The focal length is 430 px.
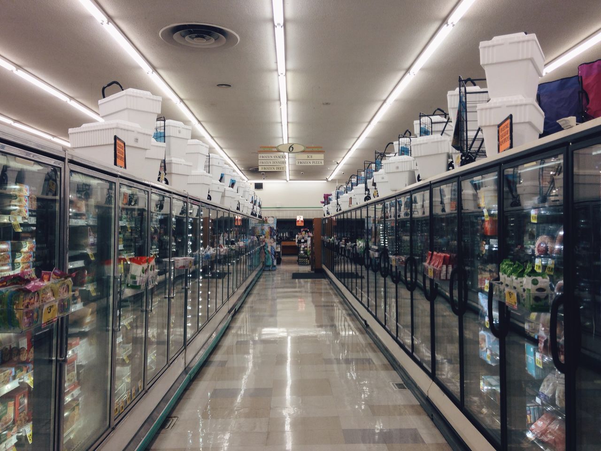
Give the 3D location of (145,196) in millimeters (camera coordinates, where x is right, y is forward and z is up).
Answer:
(-1169, 3238, 217)

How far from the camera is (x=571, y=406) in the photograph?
1739mm

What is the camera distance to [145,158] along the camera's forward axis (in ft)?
11.2

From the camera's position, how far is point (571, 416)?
174 cm

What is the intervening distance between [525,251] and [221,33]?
5683 mm

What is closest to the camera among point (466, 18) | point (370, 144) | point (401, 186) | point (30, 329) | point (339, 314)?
point (30, 329)

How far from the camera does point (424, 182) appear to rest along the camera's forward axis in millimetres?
3695

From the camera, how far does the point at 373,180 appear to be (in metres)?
6.68

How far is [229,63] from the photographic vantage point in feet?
25.0

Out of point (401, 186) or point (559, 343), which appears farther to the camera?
point (401, 186)

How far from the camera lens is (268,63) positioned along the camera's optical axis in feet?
25.3

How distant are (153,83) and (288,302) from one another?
5150mm

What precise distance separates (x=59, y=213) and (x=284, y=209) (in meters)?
22.8

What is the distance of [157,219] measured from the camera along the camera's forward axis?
3.68 m

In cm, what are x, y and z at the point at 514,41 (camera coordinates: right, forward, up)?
(126, 253, 108)

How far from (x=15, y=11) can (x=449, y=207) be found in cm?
616

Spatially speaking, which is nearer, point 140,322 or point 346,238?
point 140,322

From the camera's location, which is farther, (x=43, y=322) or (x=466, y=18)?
(x=466, y=18)

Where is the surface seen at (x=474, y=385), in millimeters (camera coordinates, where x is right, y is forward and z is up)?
(1186, 2932, -1090)

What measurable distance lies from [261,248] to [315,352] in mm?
11472

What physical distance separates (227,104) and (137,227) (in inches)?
291

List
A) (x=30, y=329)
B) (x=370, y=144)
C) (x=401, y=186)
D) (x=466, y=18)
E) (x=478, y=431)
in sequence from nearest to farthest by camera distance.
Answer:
1. (x=30, y=329)
2. (x=478, y=431)
3. (x=401, y=186)
4. (x=466, y=18)
5. (x=370, y=144)

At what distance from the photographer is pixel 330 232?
41.0 ft
